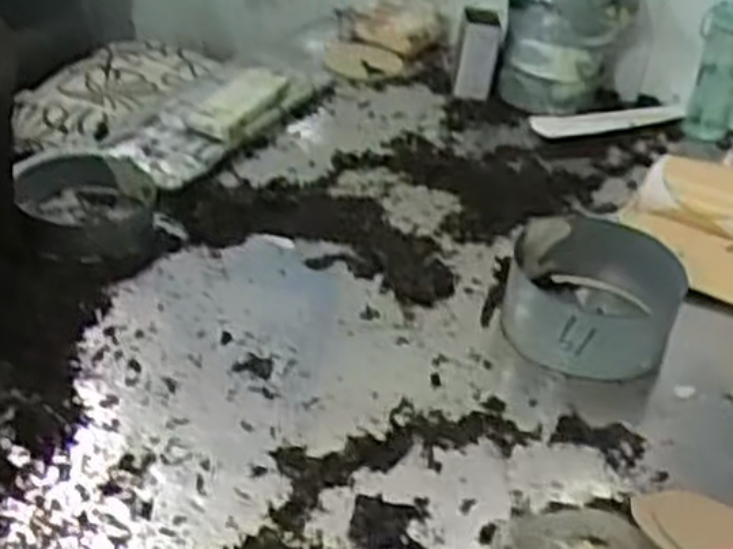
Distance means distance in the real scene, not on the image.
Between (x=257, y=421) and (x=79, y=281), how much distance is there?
0.314 metres

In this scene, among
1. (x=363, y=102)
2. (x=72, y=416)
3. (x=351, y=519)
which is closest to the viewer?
(x=351, y=519)

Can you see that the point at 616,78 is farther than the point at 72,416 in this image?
Yes

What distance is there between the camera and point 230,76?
166.4cm

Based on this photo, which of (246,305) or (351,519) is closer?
(351,519)

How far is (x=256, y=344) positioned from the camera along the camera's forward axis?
3.616ft

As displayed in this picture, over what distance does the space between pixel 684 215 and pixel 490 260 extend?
31.9 centimetres

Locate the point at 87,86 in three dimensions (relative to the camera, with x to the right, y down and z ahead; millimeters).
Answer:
(-496, -335, 1827)

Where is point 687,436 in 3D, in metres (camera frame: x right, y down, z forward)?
(0.332, 0.168, 1.059)

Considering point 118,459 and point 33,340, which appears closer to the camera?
point 118,459

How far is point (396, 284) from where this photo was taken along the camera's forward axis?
1238 mm

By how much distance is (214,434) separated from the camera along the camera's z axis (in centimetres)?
97.5

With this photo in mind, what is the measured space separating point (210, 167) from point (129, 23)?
1.015 m

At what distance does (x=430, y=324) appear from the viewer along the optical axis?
1.180 metres

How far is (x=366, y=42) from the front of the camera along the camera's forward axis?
6.236 ft

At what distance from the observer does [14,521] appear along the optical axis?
33.97 inches

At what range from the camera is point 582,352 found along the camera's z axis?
3.605ft

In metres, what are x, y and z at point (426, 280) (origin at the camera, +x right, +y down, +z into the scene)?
(0.072, 0.007, 1.239)

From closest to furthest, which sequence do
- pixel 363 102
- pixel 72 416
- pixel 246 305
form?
pixel 72 416 → pixel 246 305 → pixel 363 102

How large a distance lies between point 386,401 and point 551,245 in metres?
0.326

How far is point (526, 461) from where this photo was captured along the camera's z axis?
0.987 metres

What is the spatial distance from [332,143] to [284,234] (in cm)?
30.1

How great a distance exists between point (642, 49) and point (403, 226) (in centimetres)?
72.8
